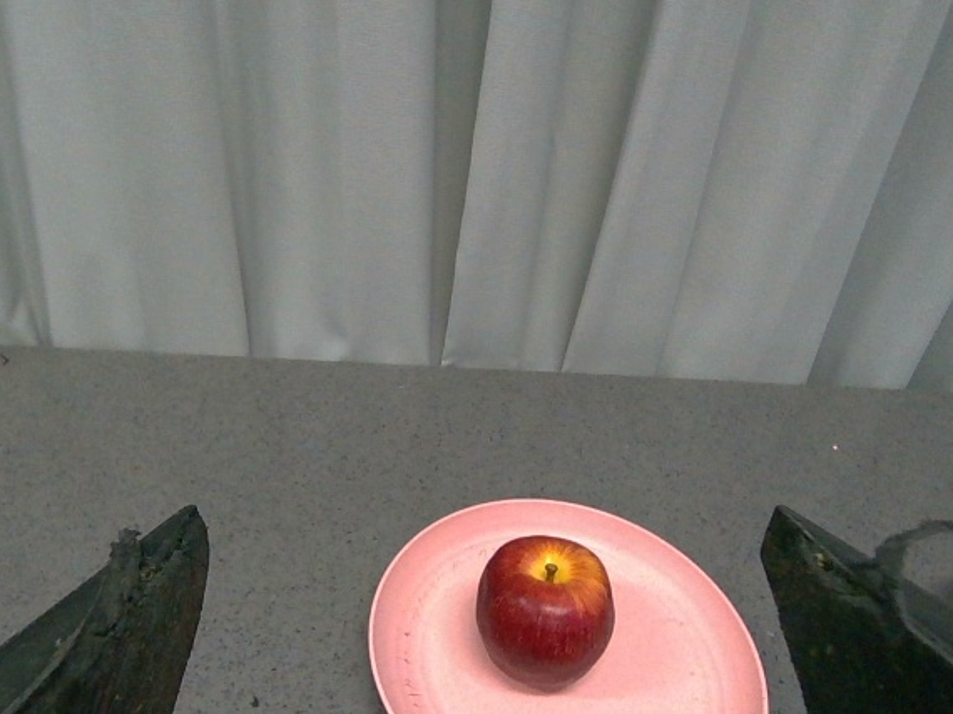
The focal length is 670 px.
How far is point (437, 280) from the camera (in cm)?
66.1
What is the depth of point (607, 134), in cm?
57.9
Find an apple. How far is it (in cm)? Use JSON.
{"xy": [545, 606], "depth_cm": 34.9}
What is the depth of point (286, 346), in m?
0.704
